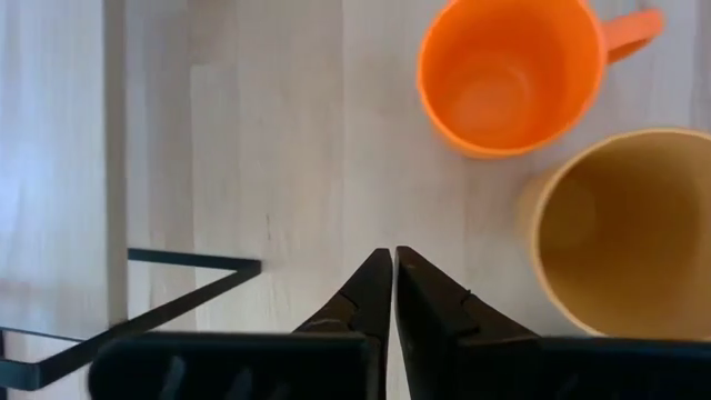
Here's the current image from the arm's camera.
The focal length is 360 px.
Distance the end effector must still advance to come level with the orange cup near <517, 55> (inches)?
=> Around 6.2 in.
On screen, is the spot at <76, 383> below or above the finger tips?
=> Below.
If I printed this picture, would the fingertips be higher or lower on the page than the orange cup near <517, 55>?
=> Lower.
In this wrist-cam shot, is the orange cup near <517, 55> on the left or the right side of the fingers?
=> Right.
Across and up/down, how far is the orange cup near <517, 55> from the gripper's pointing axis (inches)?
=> 3.7 in to the right, 2.6 in up.
